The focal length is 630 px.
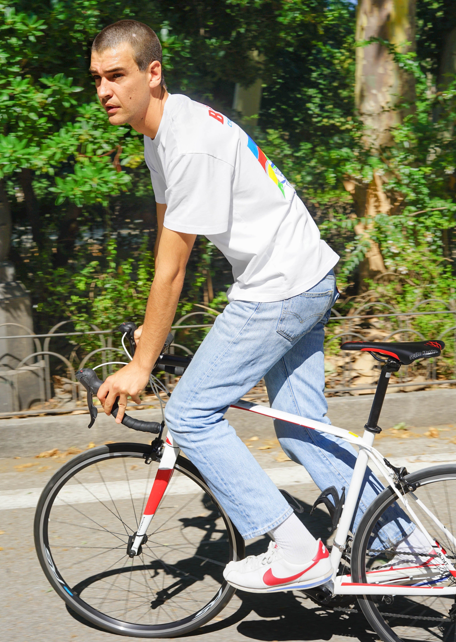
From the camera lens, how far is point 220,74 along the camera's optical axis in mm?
6637

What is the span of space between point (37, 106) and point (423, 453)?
12.4ft

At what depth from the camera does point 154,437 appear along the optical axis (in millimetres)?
4695

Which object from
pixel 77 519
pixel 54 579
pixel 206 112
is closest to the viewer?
pixel 206 112

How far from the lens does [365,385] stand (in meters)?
5.12

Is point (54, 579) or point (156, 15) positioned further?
point (156, 15)

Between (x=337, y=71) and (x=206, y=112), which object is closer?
(x=206, y=112)

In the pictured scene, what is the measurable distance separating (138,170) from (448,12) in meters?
5.29

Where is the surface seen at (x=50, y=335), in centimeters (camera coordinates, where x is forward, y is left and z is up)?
(470, 132, -11)

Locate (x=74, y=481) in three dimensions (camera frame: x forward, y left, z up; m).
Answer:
(2.69, 0.65, -0.68)

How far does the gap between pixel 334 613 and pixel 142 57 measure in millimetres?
2282

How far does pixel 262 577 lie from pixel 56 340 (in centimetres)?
314

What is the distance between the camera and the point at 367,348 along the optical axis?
226cm

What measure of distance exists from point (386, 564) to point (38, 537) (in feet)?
4.50

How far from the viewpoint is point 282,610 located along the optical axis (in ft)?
8.77

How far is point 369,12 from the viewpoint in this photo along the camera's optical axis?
622 cm

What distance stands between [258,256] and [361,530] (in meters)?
1.06

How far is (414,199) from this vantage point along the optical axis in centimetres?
597

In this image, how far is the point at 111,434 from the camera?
452 cm

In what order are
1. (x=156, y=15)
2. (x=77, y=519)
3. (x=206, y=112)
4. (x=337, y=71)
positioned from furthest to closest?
(x=337, y=71) → (x=156, y=15) → (x=77, y=519) → (x=206, y=112)

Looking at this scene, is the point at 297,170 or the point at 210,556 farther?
the point at 297,170

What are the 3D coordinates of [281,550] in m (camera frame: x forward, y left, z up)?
(2.29, -0.19, -0.83)

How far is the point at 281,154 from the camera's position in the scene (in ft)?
20.8
